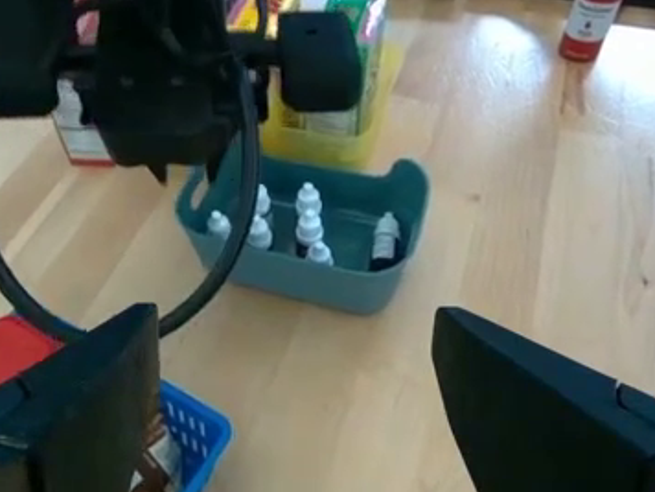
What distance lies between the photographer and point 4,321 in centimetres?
29.4

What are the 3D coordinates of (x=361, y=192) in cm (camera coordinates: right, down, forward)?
(2.3, -3.9, 43.6)

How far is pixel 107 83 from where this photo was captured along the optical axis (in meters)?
0.243

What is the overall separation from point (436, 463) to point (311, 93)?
0.212 meters

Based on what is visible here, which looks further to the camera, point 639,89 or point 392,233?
point 639,89

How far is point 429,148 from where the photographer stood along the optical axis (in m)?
0.503

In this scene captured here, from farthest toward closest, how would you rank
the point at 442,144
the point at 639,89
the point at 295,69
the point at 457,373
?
the point at 639,89
the point at 442,144
the point at 295,69
the point at 457,373

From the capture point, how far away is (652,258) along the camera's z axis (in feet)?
1.434

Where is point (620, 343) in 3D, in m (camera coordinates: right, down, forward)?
(0.178, 0.059, 0.396)

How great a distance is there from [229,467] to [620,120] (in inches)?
16.57

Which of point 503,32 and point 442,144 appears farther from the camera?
point 503,32

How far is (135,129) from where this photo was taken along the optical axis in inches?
9.32

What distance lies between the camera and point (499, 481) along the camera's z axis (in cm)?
8.9

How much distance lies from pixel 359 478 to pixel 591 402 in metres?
0.285

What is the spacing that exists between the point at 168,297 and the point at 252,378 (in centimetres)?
8.7

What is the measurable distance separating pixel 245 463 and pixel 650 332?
10.31 inches

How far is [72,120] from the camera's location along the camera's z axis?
44.4cm

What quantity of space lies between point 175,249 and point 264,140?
104 millimetres

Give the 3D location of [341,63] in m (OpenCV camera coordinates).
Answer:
(0.006, -0.088, 0.288)

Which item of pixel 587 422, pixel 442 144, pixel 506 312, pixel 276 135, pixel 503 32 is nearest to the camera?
pixel 587 422

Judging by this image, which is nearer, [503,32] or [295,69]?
[295,69]

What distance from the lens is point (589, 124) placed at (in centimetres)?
52.4

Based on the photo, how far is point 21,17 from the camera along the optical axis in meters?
0.173
